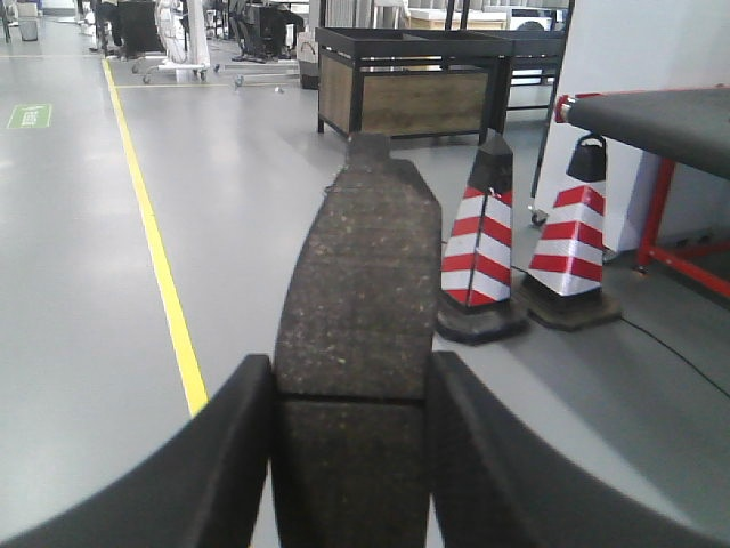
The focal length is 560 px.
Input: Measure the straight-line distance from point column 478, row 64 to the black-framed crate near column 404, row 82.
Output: 2.0 ft.
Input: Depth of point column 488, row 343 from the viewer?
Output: 6.2 ft.
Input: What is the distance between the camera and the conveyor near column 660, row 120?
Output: 5.2 ft.
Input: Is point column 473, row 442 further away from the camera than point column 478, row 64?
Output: No.
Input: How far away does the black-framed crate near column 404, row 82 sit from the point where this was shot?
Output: 11.9 ft.
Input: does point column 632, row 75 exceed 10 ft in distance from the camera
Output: No.
